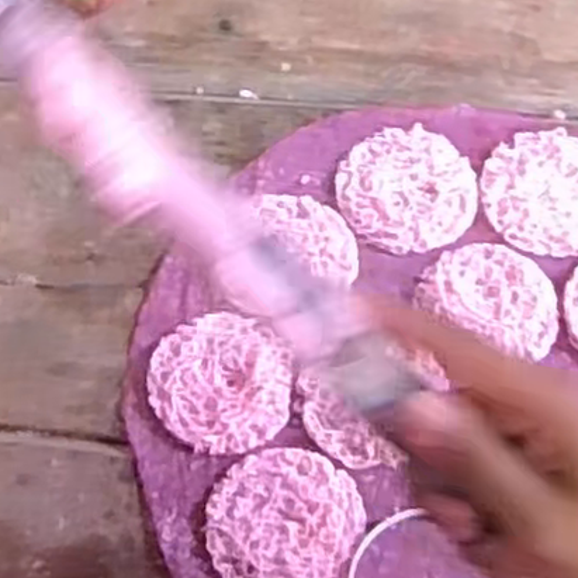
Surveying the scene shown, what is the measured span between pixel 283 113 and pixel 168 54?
85 mm

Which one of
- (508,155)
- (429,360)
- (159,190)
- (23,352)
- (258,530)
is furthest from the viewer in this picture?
(508,155)

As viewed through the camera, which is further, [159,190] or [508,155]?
[508,155]

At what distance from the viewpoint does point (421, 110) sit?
0.631m

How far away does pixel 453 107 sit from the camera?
63.2 cm

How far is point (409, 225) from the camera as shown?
1.909 ft

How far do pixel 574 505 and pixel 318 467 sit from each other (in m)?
0.211

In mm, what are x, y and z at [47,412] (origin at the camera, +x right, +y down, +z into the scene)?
(-133, 68, 534)

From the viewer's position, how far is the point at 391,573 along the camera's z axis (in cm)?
50.1

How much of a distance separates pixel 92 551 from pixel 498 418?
258mm

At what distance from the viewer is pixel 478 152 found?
0.610m

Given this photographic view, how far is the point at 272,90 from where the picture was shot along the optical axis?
64.0cm

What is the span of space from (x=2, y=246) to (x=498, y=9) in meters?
0.355

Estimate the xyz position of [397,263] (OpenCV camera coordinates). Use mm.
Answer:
(63, -14, 581)

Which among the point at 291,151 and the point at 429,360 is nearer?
the point at 429,360

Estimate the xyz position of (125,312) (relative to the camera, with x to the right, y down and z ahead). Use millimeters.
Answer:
(-94, 14, 562)

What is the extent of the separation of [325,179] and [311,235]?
4.1 cm

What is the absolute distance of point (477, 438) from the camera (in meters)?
0.326

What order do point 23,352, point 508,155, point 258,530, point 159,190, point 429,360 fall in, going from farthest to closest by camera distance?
point 508,155 > point 23,352 > point 258,530 > point 429,360 > point 159,190

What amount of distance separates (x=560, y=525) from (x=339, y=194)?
305 mm

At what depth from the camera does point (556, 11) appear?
658 mm

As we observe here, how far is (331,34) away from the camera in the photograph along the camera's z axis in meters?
0.653

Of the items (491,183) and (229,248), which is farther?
(491,183)
